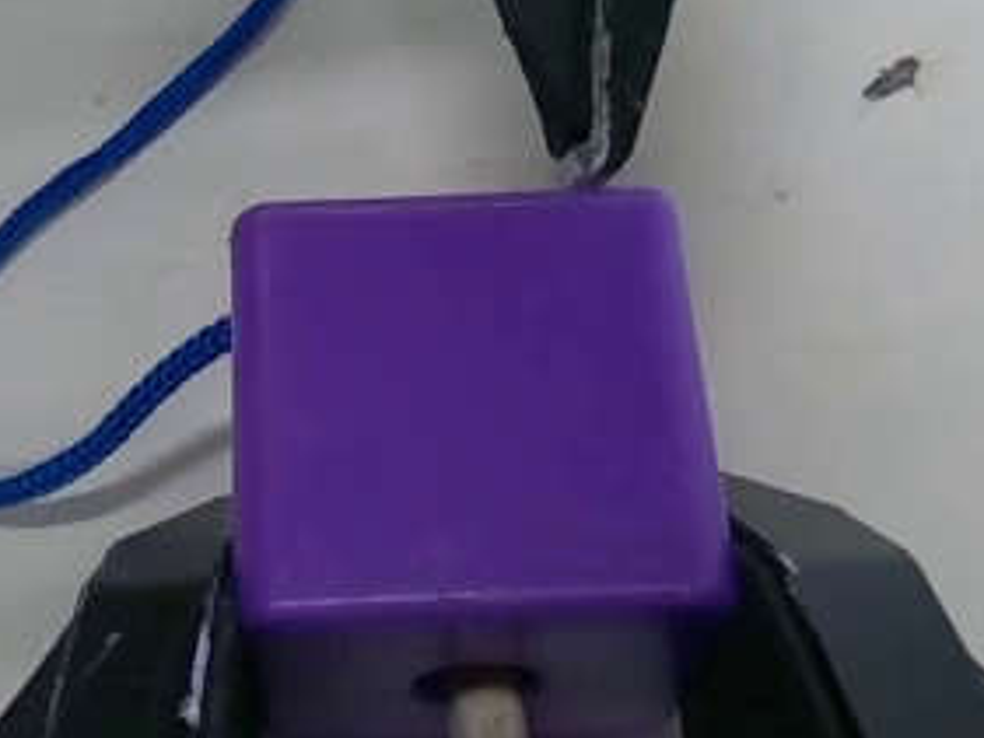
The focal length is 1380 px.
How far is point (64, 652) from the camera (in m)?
0.074
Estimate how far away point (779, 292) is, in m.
0.113
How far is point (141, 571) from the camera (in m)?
0.079
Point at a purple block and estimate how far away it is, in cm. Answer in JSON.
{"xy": [477, 480], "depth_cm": 7.9}
